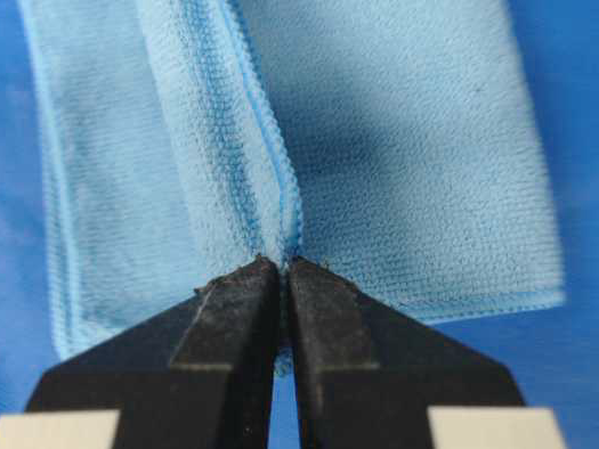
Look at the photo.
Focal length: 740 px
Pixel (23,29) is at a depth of twenty-one centimetres.
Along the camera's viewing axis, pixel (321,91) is twenty-one centimetres out.
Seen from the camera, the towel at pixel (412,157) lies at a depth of twenty centimetres.
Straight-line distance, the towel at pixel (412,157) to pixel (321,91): three centimetres.
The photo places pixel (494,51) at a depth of twenty-one centimetres.
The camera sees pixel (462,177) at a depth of twenty-one centimetres.
